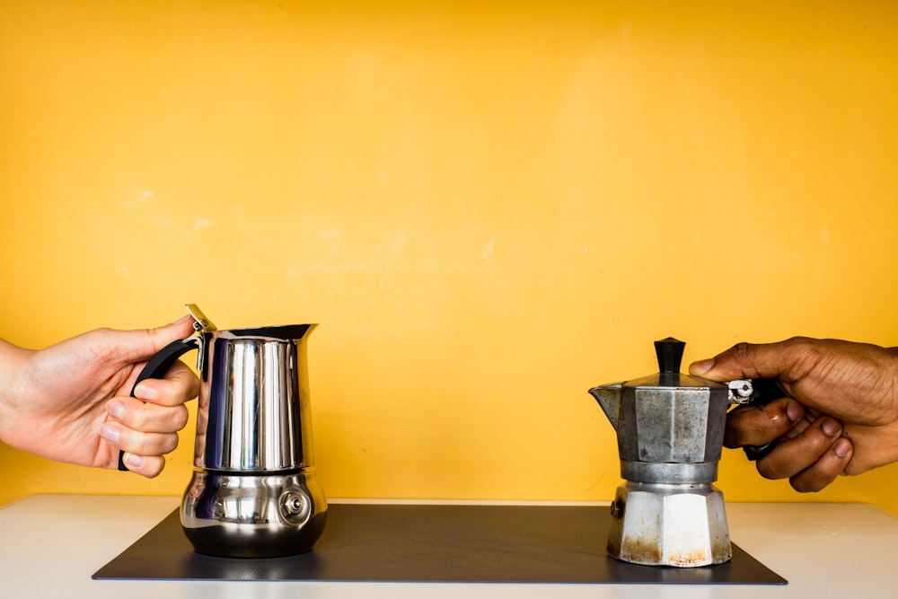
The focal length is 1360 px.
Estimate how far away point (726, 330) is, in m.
1.216
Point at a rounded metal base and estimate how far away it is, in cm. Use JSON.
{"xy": [252, 513], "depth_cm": 94.5}
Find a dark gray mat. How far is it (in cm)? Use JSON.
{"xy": [433, 552], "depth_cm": 99.2}
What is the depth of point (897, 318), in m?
1.227
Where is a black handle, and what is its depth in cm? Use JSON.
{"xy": [160, 371], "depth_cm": 100.6}
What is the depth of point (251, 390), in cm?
95.7
